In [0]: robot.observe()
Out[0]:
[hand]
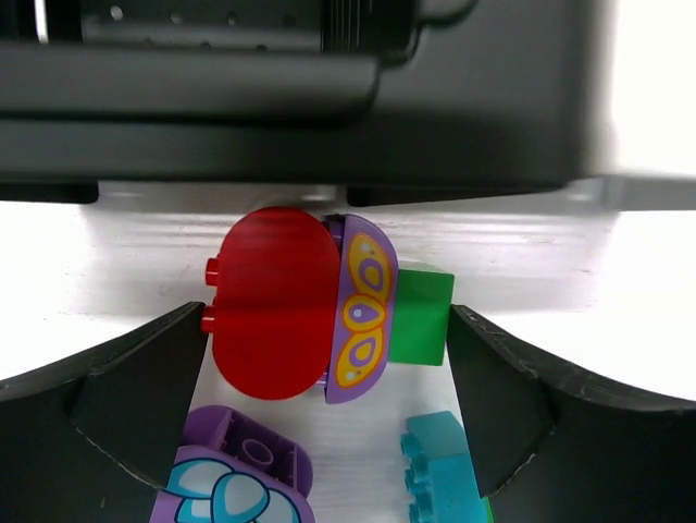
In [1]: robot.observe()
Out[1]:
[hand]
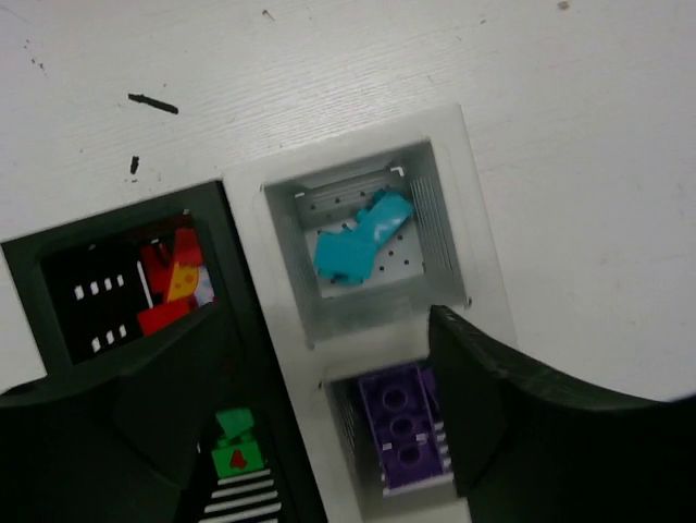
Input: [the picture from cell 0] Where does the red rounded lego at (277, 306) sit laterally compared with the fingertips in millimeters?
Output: 14 left
